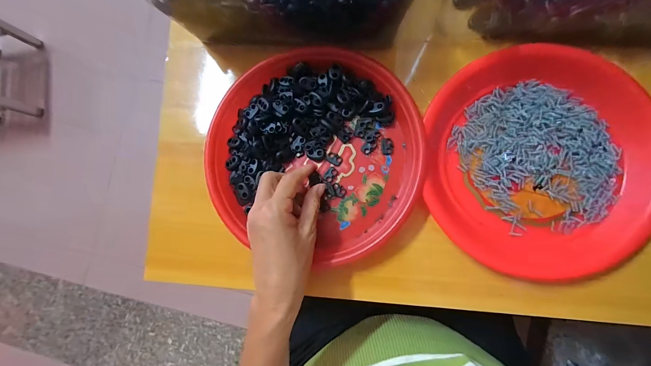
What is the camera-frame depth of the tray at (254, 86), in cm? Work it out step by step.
Opposite edges: (204, 156), (424, 156)
Physical size across the view: about 24.9 cm
Size in the image = 424 - 204 = 220 px
Focal length: about 280 px
Depth = focal length * physical size / size in the image = 280 * 24.9 / 220 = 31.7 cm
